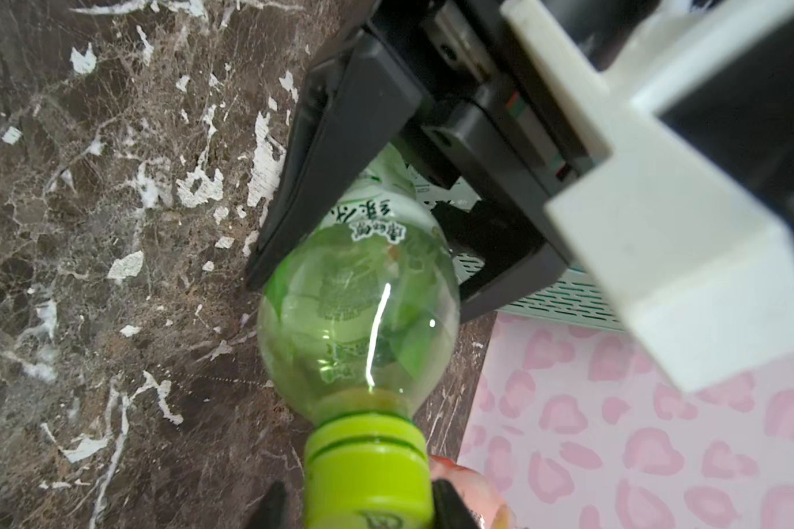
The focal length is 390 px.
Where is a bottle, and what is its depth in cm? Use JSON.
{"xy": [358, 315], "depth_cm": 10.2}
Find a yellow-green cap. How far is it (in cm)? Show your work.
Location: (367, 488)
Opposite edges: (305, 484), (430, 484)
Span in the image = 430 - 305 = 125 px
Physical span ~ 2.7 cm
Distance from the camera = focal length * physical span / span in the image = 390 * 2.7 / 125 = 8.4 cm
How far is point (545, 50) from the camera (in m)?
0.084
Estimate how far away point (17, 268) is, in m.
0.210
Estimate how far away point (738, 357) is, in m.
0.061
